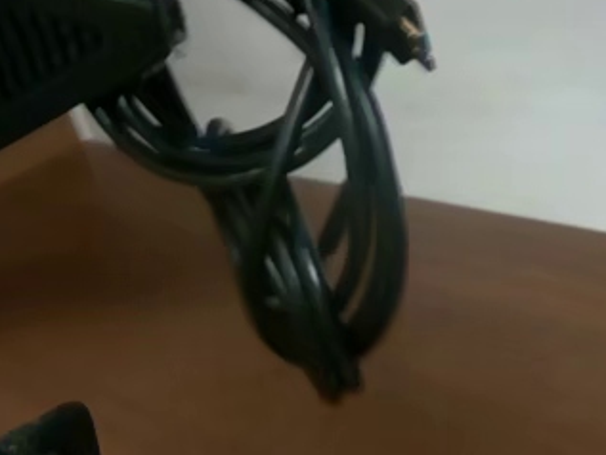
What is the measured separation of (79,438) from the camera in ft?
0.316

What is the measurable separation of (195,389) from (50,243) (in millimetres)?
389

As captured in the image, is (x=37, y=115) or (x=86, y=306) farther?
(x=86, y=306)

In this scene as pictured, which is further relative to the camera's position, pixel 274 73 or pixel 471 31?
pixel 274 73

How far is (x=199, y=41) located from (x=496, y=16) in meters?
0.419

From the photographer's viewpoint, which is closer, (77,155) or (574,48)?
(574,48)

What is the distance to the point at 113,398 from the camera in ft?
1.906

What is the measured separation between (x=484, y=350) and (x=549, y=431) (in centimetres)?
9.8

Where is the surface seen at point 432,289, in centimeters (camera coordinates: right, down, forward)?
(13.1, 6.2, 61.1)

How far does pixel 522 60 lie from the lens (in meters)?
0.581

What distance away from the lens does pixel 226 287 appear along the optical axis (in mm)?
689

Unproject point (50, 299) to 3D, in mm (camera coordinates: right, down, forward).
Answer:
(-276, 80, 745)

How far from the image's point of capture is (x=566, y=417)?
446 mm

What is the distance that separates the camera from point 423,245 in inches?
26.60

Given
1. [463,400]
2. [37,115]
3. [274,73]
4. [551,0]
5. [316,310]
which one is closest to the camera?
[316,310]

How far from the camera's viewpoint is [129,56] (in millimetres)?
176

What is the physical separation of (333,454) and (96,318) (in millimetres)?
332

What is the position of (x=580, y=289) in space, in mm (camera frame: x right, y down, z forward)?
(264, 60, 560)

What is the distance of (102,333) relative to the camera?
67.0cm

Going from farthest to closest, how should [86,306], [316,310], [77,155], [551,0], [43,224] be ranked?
1. [77,155]
2. [43,224]
3. [86,306]
4. [551,0]
5. [316,310]

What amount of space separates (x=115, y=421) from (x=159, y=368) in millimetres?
63

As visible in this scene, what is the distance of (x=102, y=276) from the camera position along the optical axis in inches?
30.17

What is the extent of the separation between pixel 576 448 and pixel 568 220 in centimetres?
29.0
